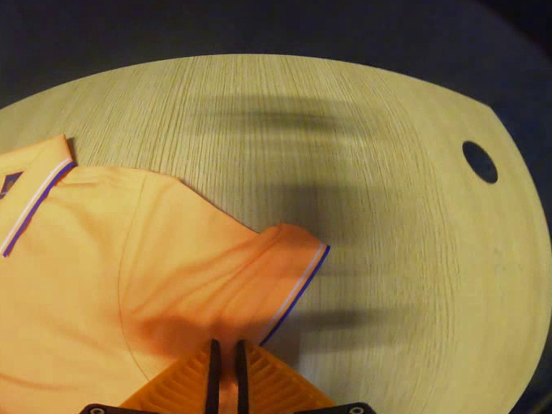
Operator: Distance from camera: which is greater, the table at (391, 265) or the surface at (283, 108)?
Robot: the surface at (283, 108)
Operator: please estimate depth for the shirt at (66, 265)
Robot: 13.1 centimeters
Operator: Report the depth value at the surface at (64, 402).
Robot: 8.2 centimeters
